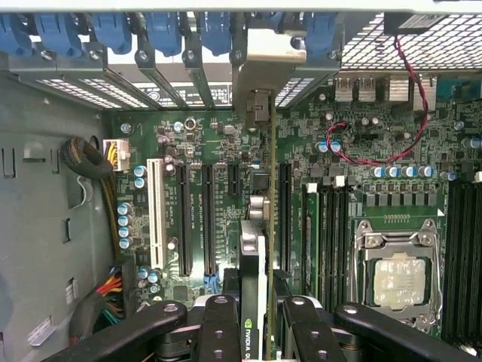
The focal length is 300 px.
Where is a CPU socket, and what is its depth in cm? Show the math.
Location: (395, 275)
Endpoints: (353, 276), (439, 275)
Apparent size = sqrt((439 - 353)^2 + (276 - 275)^2) = 86 px
True size: about 7.3 cm
Distance = focal length * true size / apparent size = 300 * 7.3 / 86 = 25.5 cm
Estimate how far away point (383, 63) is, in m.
0.19
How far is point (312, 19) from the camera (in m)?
0.11
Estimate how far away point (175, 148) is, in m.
0.24
